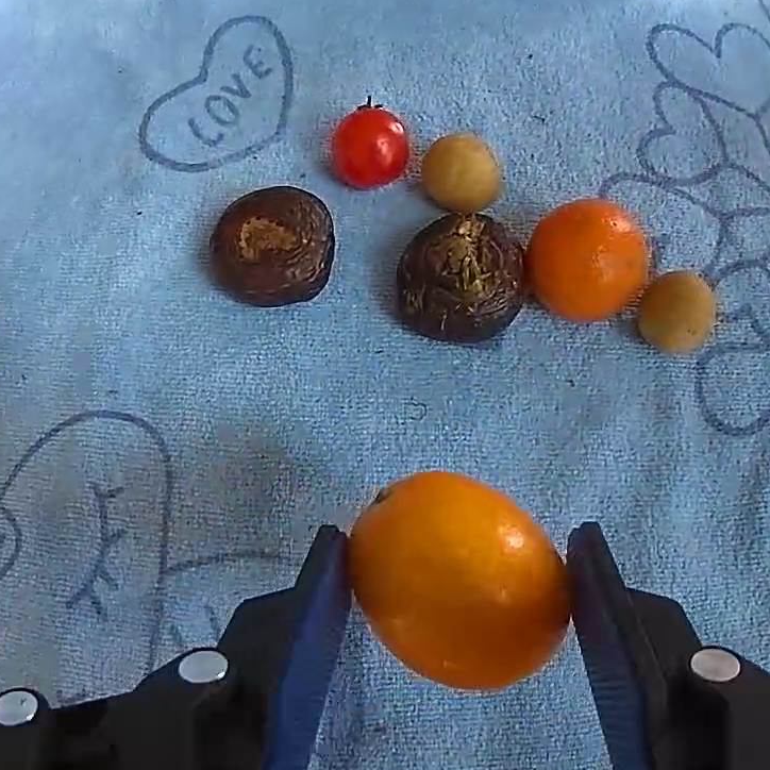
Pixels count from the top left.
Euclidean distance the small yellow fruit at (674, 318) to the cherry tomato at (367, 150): 11 cm
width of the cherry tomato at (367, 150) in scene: 3 cm
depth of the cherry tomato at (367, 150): 20 cm
